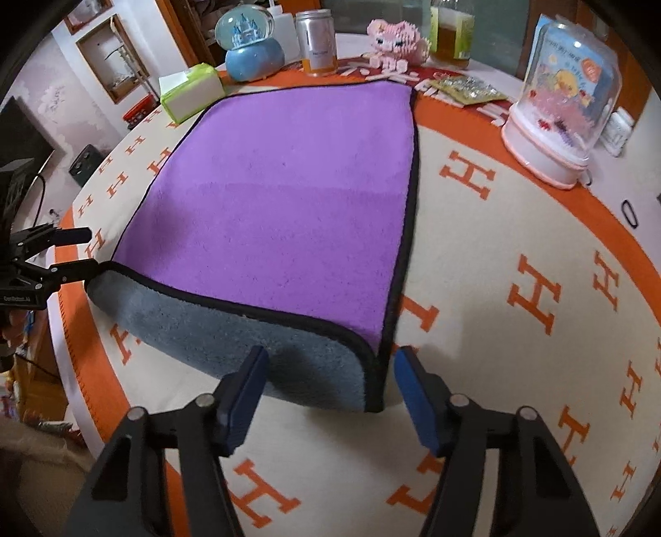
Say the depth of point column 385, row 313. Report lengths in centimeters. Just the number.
14.5

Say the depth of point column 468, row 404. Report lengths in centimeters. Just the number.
6.9

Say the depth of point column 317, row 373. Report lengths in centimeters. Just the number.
12.2

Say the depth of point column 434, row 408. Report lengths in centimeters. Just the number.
7.0

